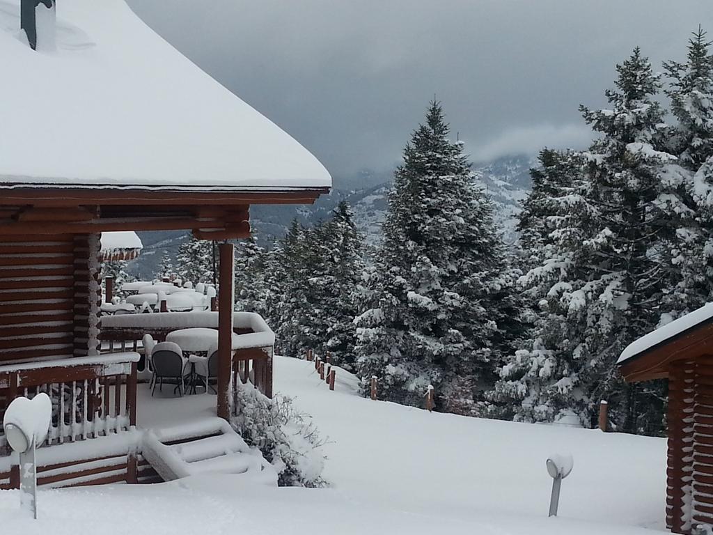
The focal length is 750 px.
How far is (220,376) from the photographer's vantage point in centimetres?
951

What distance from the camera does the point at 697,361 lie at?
11.0 meters

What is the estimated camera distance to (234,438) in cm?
944

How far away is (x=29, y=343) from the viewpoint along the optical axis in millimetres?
9430

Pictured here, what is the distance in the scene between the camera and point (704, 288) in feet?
68.2

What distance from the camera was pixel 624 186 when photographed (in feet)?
72.4

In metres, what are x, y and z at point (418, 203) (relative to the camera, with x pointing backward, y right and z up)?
(-28.86, 2.41, 2.46)

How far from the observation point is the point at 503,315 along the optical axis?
30.5 m

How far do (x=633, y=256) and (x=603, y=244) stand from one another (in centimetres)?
119

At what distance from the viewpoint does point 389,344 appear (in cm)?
2814

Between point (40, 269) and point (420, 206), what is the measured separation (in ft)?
67.3

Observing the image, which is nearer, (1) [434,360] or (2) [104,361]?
(2) [104,361]

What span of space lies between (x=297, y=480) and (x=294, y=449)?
393mm

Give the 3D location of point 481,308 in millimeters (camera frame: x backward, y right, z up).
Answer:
(-28781, 4818, -1570)

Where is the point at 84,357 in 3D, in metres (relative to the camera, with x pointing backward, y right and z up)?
(-8.60, -3.13, -1.03)

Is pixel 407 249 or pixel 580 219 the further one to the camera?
pixel 407 249

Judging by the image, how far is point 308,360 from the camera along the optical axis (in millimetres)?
34062

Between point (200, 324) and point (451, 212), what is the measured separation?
18133mm

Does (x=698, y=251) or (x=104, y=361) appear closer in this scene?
(x=104, y=361)

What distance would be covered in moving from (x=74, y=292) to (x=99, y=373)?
82.7 inches

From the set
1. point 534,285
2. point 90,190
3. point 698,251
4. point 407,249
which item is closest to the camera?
point 90,190

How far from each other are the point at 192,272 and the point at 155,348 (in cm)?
4601

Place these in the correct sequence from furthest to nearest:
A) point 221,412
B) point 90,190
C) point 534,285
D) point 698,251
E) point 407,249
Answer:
1. point 407,249
2. point 534,285
3. point 698,251
4. point 221,412
5. point 90,190
